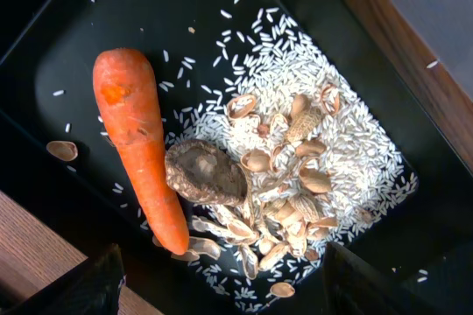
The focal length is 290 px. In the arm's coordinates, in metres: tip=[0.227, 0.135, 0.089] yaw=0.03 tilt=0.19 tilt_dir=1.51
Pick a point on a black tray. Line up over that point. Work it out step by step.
Black tray: at (431, 222)
Where the gripper would land: (221, 182)
Offset right in the picture ≈ 0.133 m
Offset up in the picture ≈ -0.028 m
Picture right, in the arm's axes = (cos(yaw), sin(yaw)) = (cos(0.03), sin(0.03)) = (1.000, 0.030)
Picture up, in the arm's axes = (-sin(yaw), cos(yaw)) = (-0.030, 1.000)
Move = offset right × picture right + offset up × picture up = 0.133 × (1.000, 0.030) + (-0.028) × (-0.030, 1.000) = (0.134, -0.024) m
Target = tip + move = (0.227, 0.135) + (0.134, -0.024) = (0.361, 0.111) m
Distance to move = √(0.134² + (-0.024)²) = 0.136 m
Lined up already (within 0.02 m)? 0.136 ≥ 0.02, so no
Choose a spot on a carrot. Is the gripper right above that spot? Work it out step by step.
Carrot: at (123, 74)
Where the gripper would land: (221, 182)
Offset right in the picture ≈ -0.050 m
Offset up in the picture ≈ 0.061 m
Picture right, in the arm's axes = (cos(yaw), sin(yaw)) = (cos(0.03), sin(0.03)) = (1.000, 0.030)
Picture up, in the arm's axes = (-sin(yaw), cos(yaw)) = (-0.030, 1.000)
Move = offset right × picture right + offset up × picture up = -0.050 × (1.000, 0.030) + 0.061 × (-0.030, 1.000) = (-0.052, 0.059) m
Target = tip + move = (0.227, 0.135) + (-0.052, 0.059) = (0.175, 0.194) m
Distance to move = √((-0.052)² + 0.059²) = 0.079 m
Lined up (within 0.02 m)? 0.079 ≥ 0.02, so no
